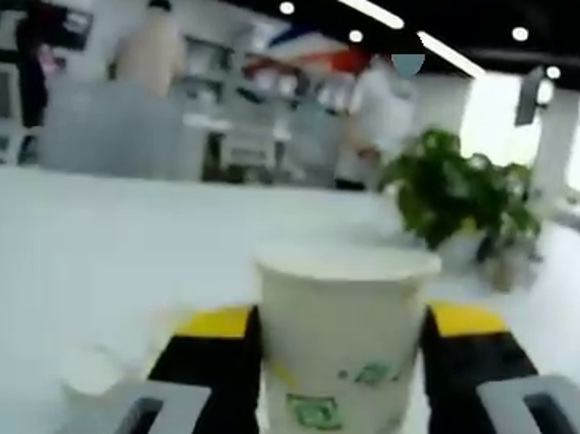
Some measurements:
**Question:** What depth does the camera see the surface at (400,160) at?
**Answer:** Estimated at 71.9 cm.

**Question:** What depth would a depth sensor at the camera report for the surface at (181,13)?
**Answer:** Close to 417.9 cm.

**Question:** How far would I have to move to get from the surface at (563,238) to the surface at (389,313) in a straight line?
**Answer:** It's about 168.9 cm.

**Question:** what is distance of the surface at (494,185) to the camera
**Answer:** 58.6 cm.

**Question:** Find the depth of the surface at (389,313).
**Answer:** Looks like 8.4 cm.

